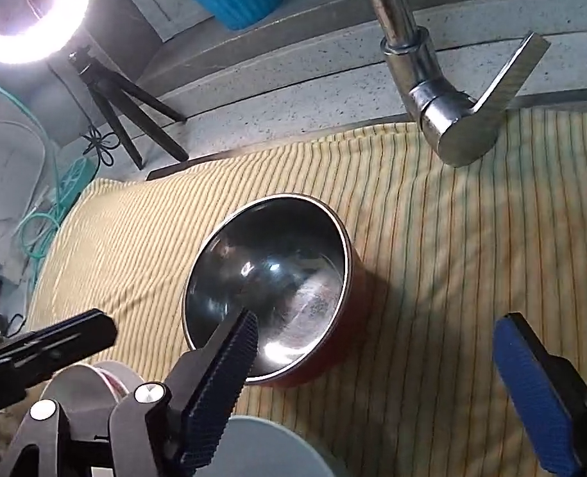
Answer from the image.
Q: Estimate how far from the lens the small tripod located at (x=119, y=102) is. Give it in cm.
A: 44.0 cm
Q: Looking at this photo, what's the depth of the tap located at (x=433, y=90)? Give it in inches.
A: 9.2 in
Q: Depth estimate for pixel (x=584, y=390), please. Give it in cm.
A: 6.2 cm
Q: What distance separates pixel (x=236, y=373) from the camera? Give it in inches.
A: 3.9 in
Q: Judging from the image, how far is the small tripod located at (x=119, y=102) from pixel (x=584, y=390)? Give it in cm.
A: 51.0 cm
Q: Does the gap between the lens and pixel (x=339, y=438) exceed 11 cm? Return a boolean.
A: true
